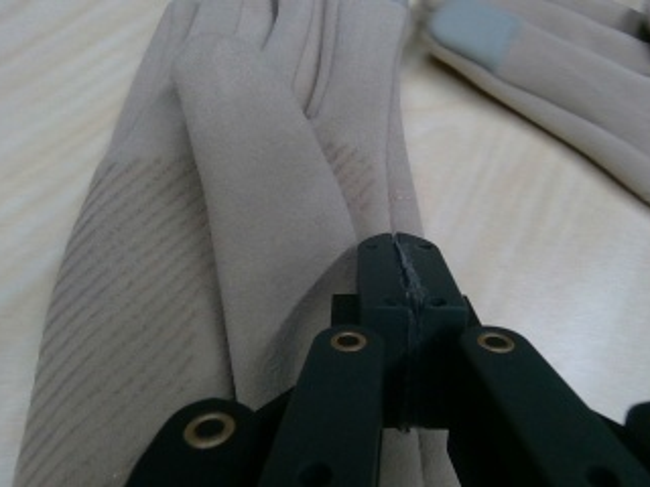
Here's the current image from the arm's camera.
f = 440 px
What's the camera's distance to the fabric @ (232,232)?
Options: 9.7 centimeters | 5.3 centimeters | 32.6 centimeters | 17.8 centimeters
9.7 centimeters
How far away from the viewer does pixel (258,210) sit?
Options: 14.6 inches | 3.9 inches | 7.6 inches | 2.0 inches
3.9 inches
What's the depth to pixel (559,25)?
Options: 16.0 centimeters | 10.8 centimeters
16.0 centimeters
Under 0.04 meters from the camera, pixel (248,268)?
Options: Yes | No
No
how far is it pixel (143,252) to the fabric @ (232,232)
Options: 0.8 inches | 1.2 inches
0.8 inches
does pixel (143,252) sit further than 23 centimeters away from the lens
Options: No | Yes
No
